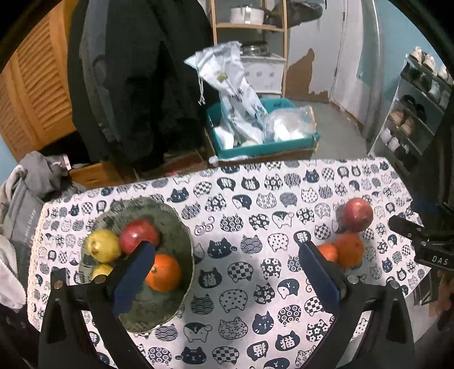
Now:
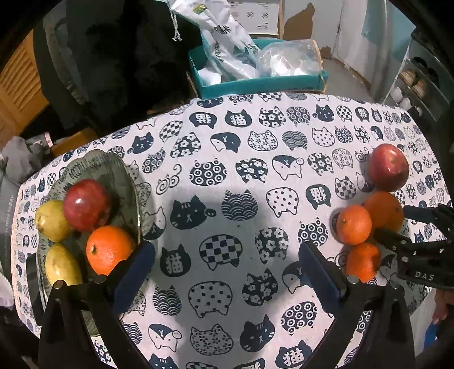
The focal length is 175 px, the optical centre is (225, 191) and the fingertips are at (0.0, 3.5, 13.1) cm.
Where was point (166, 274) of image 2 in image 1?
[203, 286]
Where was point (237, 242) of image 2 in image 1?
[250, 266]
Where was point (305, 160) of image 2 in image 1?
[294, 214]
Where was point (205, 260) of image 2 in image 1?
[231, 277]
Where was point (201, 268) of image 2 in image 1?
[229, 282]
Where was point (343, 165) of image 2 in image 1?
[322, 215]
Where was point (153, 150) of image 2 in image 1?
[189, 202]
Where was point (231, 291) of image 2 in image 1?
[246, 295]
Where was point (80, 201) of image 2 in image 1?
[138, 235]
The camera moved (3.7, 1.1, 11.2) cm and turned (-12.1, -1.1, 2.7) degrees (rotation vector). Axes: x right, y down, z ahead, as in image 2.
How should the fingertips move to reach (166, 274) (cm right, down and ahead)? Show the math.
In image 1: (203, 286)
Lens distortion: too large to triangulate
Depth by eye: about 15.7 cm
Right of the camera: about -6.0 cm
Down from the camera: about 8.5 cm
Offset = (right, down, depth) - fingertips = (-6.0, 8.5, 15.7) - (0.0, 3.5, 13.1) = (-6.0, 5.0, 2.6) cm
Between the fingers? no
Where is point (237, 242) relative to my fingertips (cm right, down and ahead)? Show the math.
In image 1: (250, 266)
Lens distortion: too large to triangulate
Depth by eye: about 16.5 cm
Right of the camera = (x - centre x) * depth / focal length = (237 - 225) * 16.5 / 175 = 1.1 cm
Down from the camera = (y - centre y) * depth / focal length = (242 - 191) * 16.5 / 175 = 4.8 cm
Offset = (right, down, depth) - fingertips = (1.1, 4.8, 16.5) - (0.0, 3.5, 13.1) = (1.1, 1.3, 3.4) cm
Between the fingers? no
